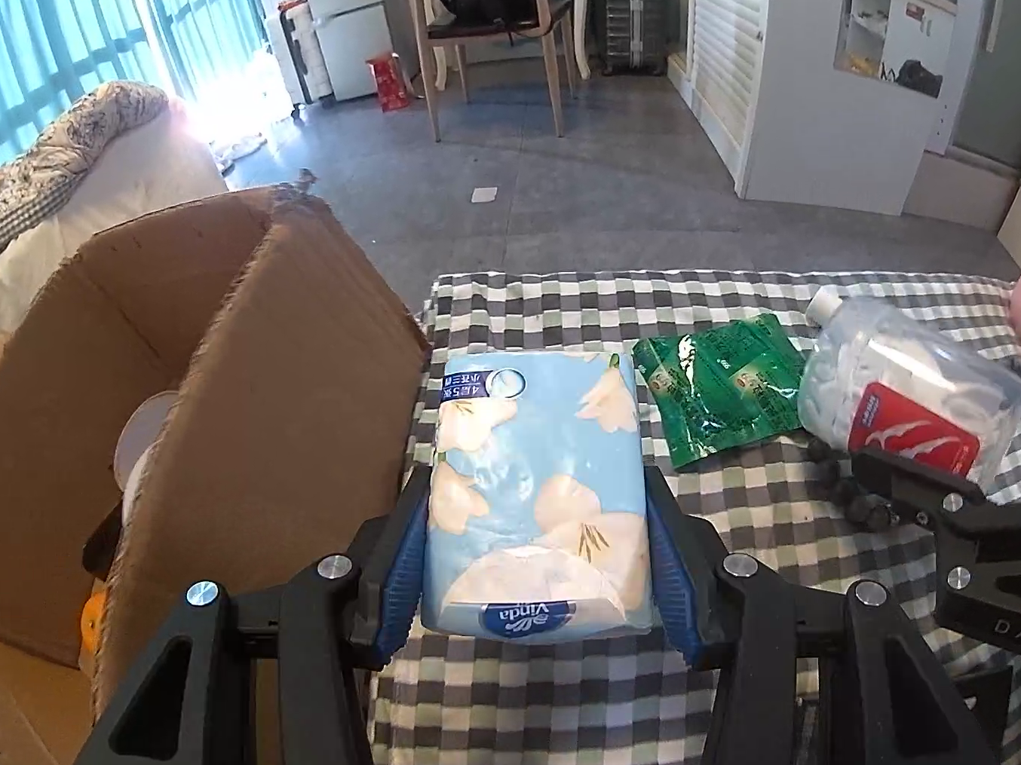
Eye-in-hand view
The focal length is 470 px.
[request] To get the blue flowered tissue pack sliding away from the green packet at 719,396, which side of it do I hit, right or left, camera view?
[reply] right
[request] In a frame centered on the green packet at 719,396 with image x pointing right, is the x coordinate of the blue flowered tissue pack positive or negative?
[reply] negative
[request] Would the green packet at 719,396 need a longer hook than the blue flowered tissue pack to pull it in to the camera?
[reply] yes
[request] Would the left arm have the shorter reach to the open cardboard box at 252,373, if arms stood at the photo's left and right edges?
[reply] yes
